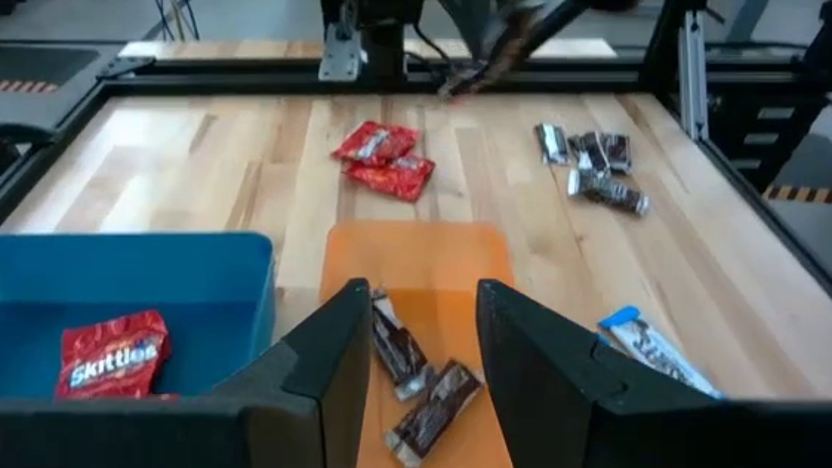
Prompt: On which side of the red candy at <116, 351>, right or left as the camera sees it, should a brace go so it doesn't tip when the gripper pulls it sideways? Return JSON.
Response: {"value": "right"}

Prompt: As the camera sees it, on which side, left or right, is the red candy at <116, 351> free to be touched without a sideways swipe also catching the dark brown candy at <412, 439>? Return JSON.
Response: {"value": "left"}

